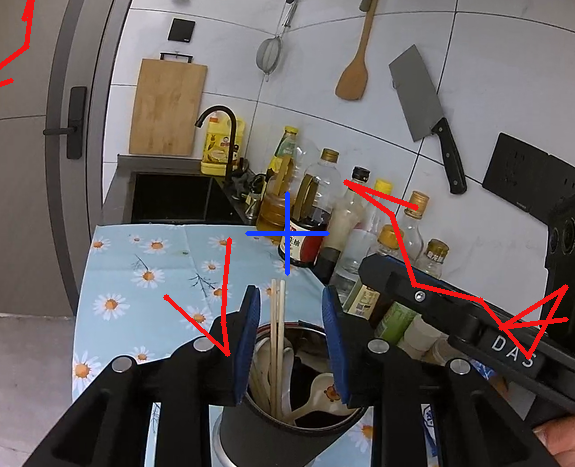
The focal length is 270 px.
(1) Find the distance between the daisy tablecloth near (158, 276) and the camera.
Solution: 45.8 cm.
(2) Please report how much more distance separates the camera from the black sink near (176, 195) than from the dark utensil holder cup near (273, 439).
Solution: 83.4 cm.
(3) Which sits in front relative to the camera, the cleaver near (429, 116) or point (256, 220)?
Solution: The cleaver near (429, 116).
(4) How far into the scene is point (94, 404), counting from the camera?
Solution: 5.2 cm.
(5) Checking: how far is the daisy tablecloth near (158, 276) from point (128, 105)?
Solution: 73.8 cm.
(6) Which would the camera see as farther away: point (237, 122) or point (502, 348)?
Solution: Point (237, 122).
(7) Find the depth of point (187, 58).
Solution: 81.2 cm.
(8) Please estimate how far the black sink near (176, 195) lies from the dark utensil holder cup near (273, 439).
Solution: 97.2 cm.
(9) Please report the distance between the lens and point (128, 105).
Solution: 80.9 cm.
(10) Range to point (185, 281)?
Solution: 47.0 cm.
